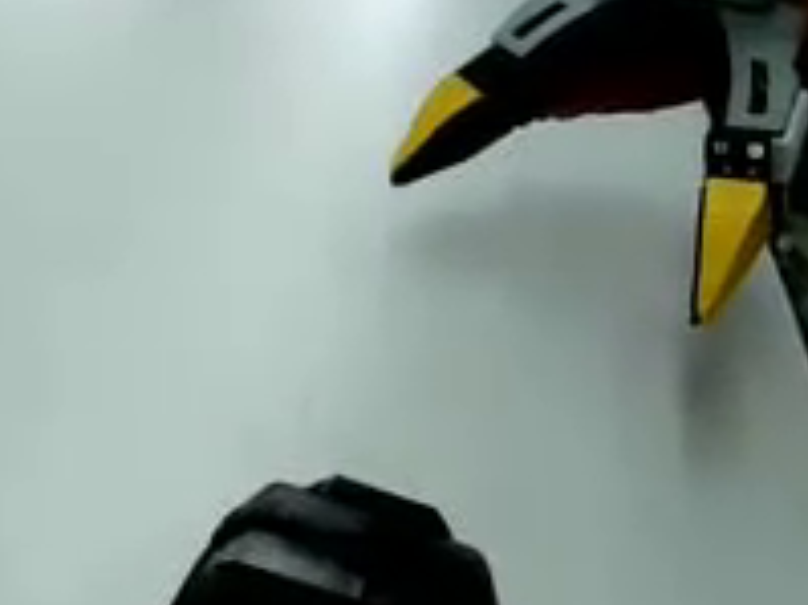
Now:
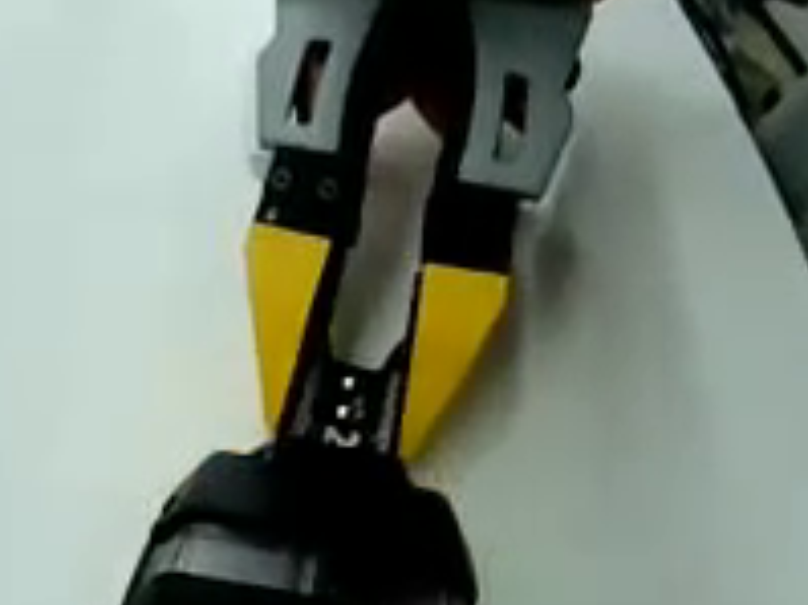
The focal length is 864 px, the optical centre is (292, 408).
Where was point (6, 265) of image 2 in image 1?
[93, 315]
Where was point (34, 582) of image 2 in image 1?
[75, 597]
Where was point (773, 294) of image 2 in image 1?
[799, 458]
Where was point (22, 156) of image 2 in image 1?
[122, 222]
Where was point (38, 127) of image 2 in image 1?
[140, 200]
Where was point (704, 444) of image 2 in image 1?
[717, 582]
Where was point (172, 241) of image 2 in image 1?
[251, 323]
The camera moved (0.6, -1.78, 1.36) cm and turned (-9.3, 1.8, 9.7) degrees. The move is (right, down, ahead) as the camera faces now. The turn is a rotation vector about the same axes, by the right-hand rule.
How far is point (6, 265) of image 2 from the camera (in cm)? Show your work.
In image 1: (93, 315)
Lens distortion: too large to triangulate
Depth ~ 24.1 cm
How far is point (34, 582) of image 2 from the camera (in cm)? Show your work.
In image 1: (75, 597)
Lens distortion: too large to triangulate
Depth ~ 18.0 cm
